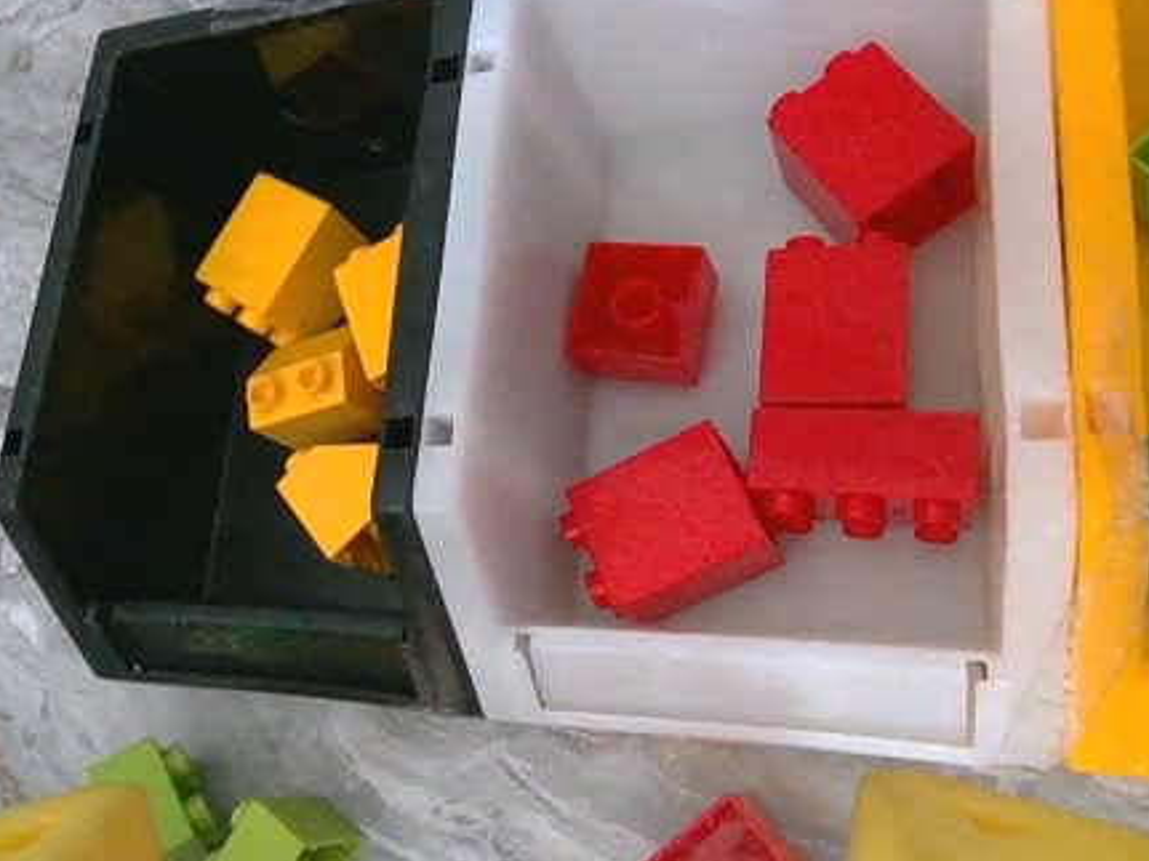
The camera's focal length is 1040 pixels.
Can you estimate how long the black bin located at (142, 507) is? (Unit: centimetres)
18.0 cm
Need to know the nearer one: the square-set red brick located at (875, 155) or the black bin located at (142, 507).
the square-set red brick
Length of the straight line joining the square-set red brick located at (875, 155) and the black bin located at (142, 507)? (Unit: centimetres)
21.7 cm
